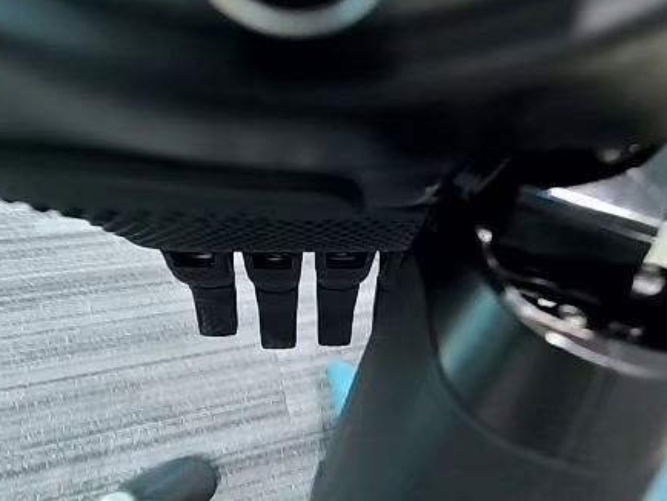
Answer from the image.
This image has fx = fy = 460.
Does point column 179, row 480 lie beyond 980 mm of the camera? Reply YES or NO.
NO
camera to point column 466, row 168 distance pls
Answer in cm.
6.5 cm
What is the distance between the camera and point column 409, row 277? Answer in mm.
73 mm
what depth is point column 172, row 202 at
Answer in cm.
7.0 cm
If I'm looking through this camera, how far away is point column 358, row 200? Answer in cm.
7.1 cm
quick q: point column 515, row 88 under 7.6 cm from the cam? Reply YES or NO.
YES
